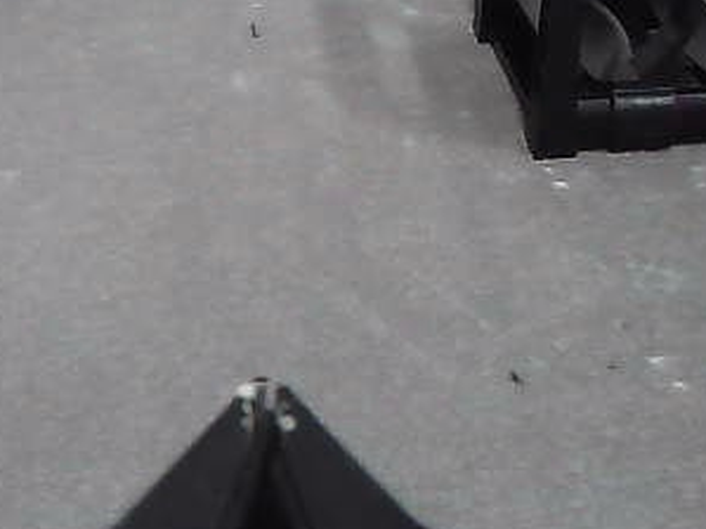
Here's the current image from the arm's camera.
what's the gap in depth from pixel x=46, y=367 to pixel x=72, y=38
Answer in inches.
About 7.4 inches
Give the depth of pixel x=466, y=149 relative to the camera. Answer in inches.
About 16.3 inches
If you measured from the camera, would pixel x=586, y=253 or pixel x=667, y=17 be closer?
Pixel x=586, y=253
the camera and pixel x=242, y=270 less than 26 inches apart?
Yes
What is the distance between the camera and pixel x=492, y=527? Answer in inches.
About 10.6 inches
